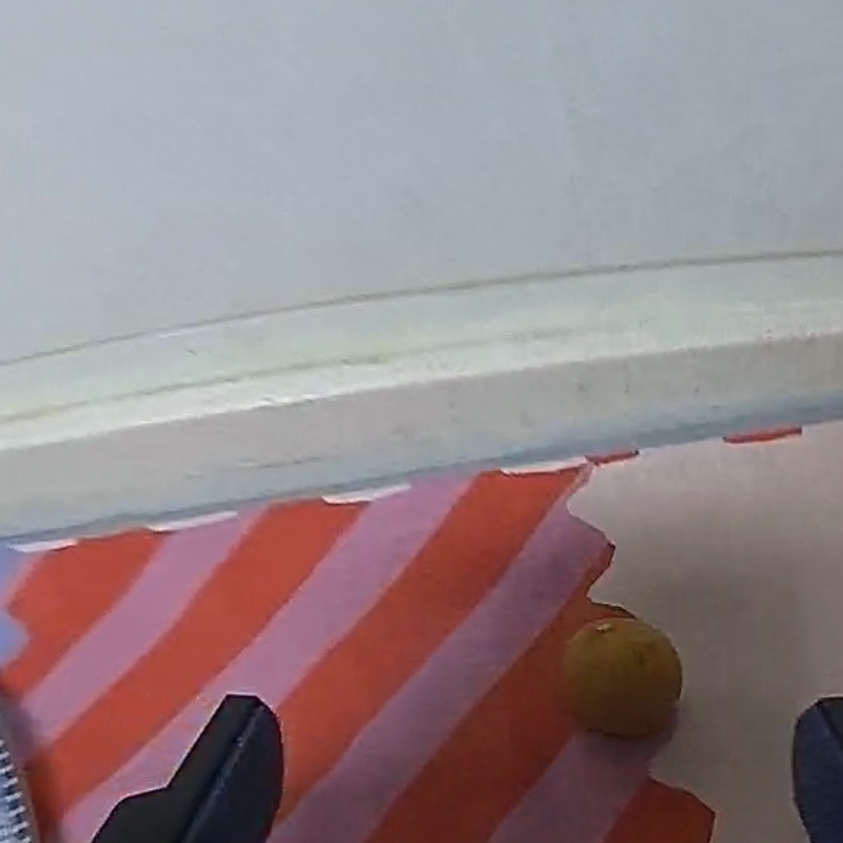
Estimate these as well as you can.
Tearing strips off a print of this image starting at its bottom, which of the white ledge located at [547, 382] or the small yellow-brown fruit located at [620, 677] is torn away first?

the small yellow-brown fruit

If y counts upward from the bottom of the image, does min(y of the small yellow-brown fruit located at [620, 677], y of the white ledge located at [547, 382]) equal the y of the small yellow-brown fruit located at [620, 677]?

yes

Sorting detections by x descending, would the small yellow-brown fruit located at [620, 677] come after or before an object sitting exactly at the image centre?

before

